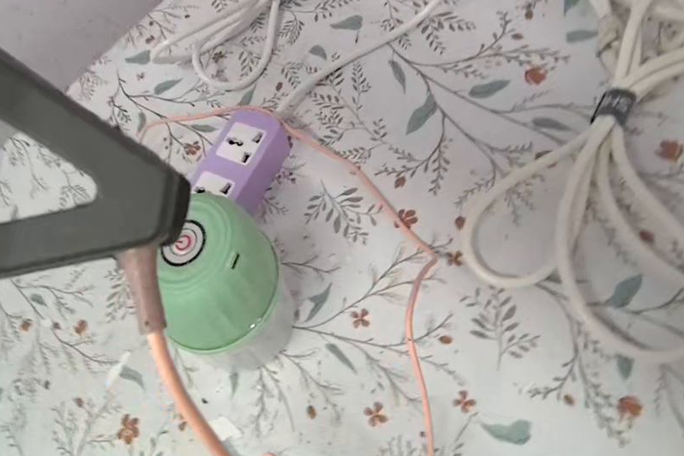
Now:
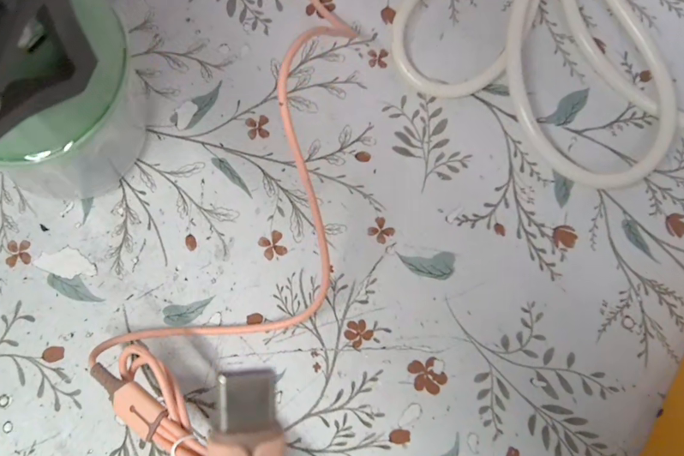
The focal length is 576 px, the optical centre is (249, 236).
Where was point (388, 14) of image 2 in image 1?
[460, 222]
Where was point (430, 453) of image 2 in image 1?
out of view
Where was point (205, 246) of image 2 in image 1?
[322, 415]
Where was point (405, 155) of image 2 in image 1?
[481, 337]
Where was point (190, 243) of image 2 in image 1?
[311, 412]
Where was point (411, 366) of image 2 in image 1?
out of view
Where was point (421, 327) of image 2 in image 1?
out of view
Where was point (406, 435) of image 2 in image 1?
out of view
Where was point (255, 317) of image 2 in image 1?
out of view
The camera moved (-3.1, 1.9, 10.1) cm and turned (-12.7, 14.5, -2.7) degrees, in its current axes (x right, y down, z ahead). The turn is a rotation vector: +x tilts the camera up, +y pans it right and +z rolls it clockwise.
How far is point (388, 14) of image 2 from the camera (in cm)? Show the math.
Same point in image 1: (460, 222)
Lens distortion: small, but non-square pixels can throw off triangulation
Depth ~ 32.6 cm
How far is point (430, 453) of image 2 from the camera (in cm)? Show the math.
Same point in image 1: out of view, so can't triangulate
Depth ~ 26.0 cm
